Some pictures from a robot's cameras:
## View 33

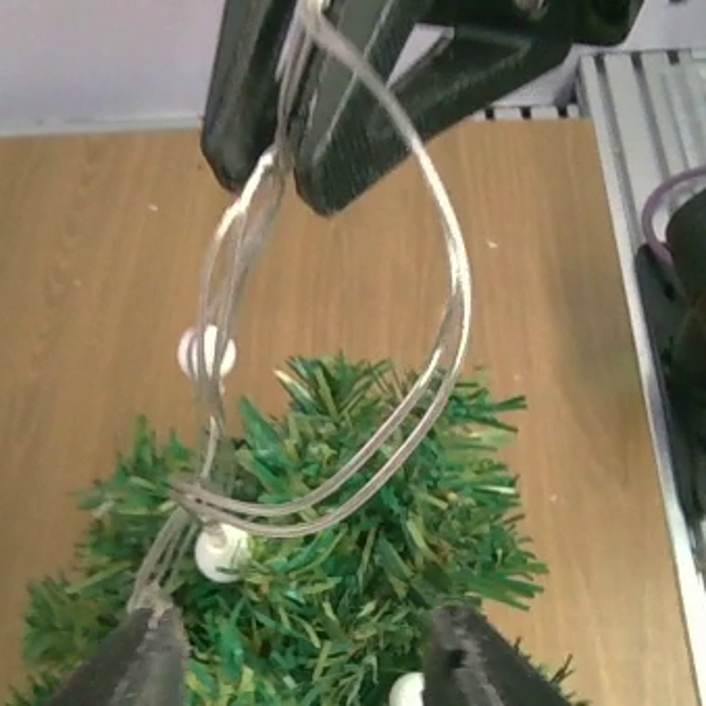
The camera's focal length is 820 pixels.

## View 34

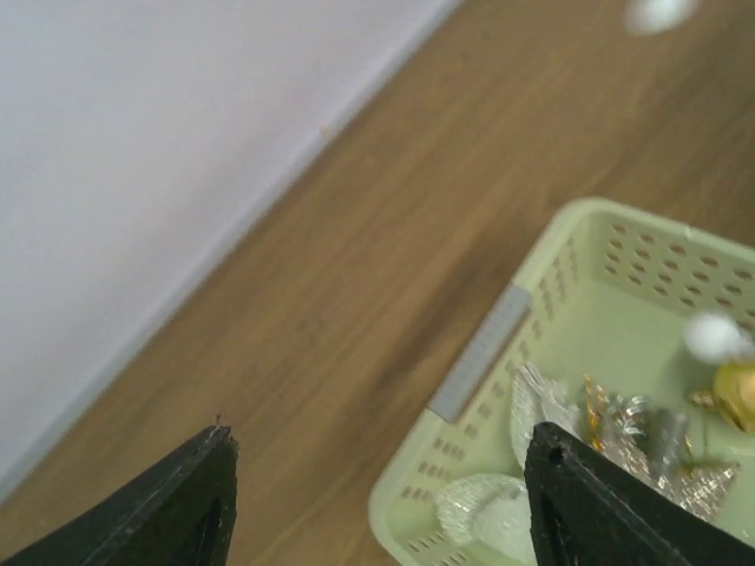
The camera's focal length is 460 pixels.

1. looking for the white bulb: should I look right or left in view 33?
left
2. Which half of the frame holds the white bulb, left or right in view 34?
right
